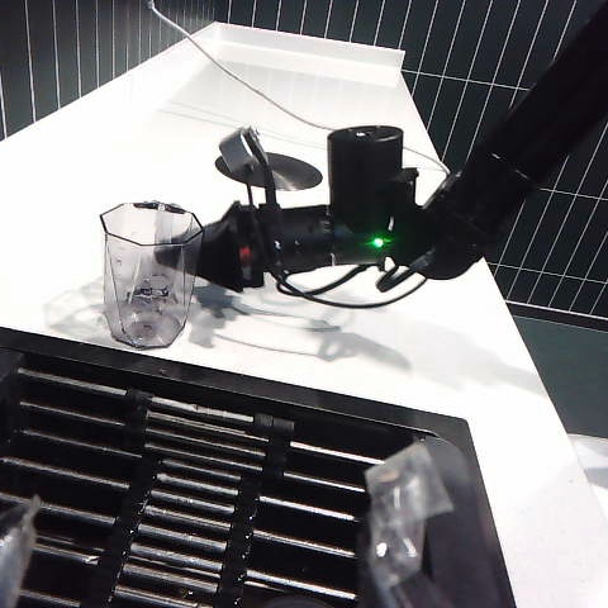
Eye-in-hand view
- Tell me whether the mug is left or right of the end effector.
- Left.
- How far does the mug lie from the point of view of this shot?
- 43.8cm.
